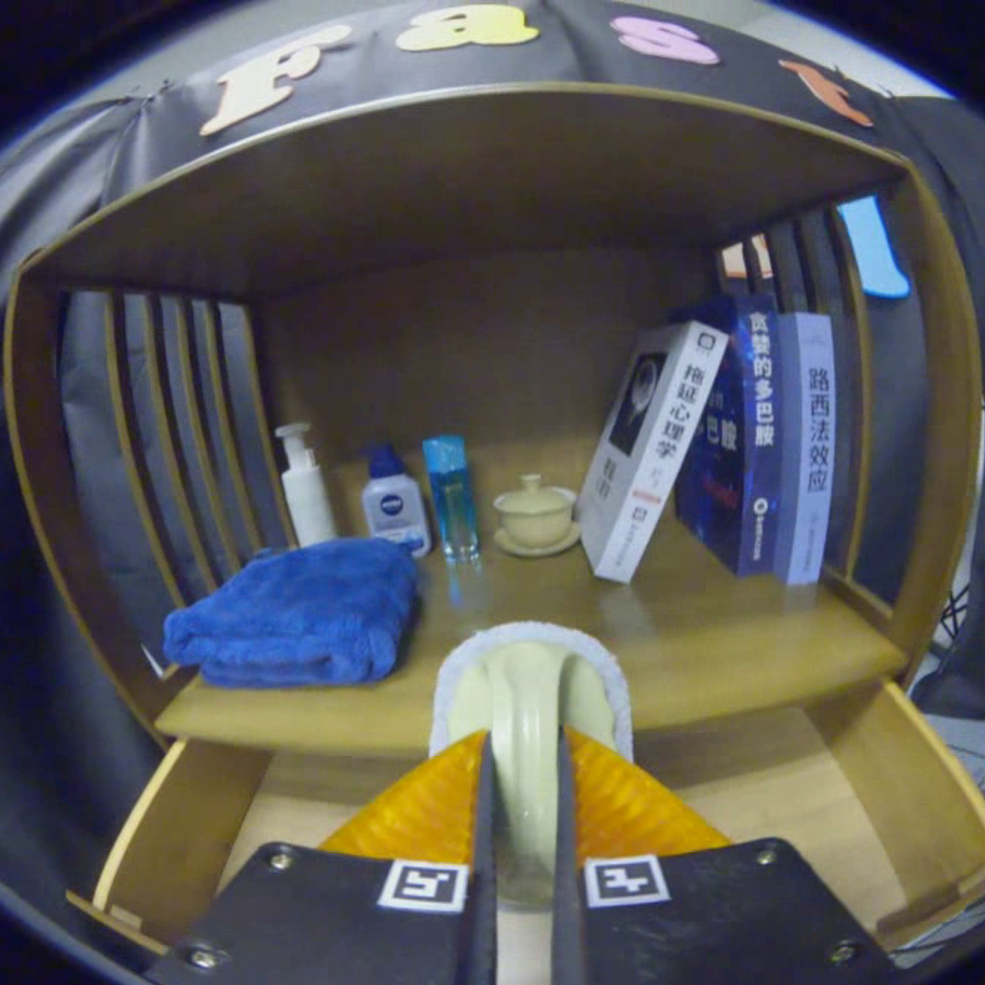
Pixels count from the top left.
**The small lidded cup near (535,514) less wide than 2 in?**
No

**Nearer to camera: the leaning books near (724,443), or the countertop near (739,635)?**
countertop

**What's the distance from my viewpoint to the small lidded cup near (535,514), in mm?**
441

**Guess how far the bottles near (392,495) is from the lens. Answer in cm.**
46.8

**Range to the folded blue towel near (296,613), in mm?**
289

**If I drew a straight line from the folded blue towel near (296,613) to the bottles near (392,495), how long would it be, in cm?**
21.1

